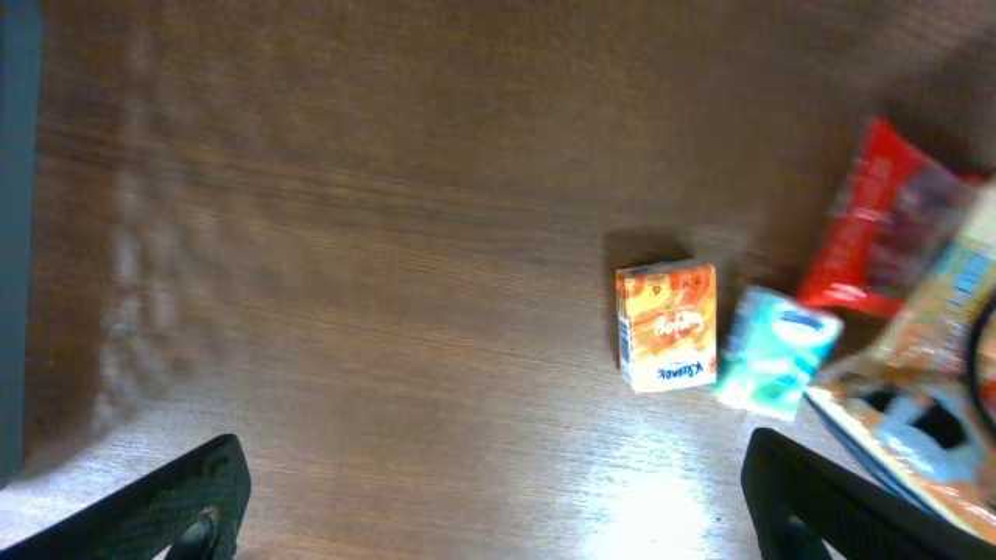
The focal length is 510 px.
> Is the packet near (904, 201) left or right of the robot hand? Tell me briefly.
From what I can see, right.
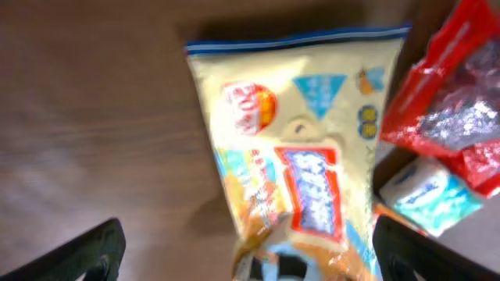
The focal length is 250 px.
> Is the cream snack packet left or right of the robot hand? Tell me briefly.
From what I can see, right.
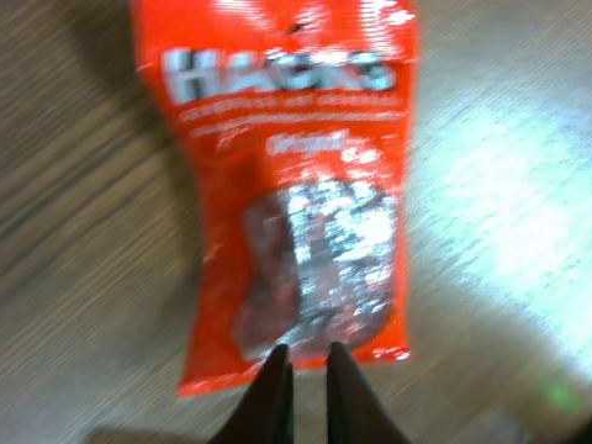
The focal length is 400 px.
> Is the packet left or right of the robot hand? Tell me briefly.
From what I can see, left.
